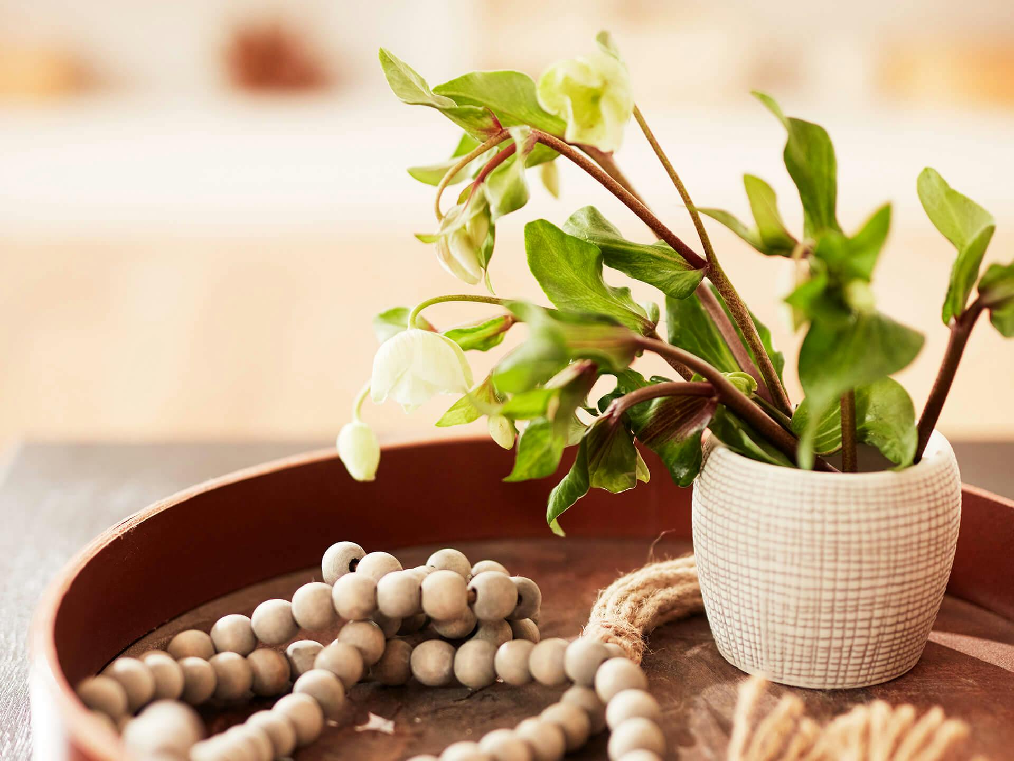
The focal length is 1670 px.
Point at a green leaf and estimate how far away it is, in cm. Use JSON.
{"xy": [956, 231], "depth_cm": 65.0}
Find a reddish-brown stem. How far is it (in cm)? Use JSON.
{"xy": [736, 400], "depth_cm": 64.9}
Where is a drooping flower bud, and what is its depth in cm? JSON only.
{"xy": [590, 96], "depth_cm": 62.2}
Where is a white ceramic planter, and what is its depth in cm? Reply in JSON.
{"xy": [824, 564], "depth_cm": 63.1}
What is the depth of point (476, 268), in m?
0.679
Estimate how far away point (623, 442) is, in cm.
67.6
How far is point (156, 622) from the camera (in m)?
0.736
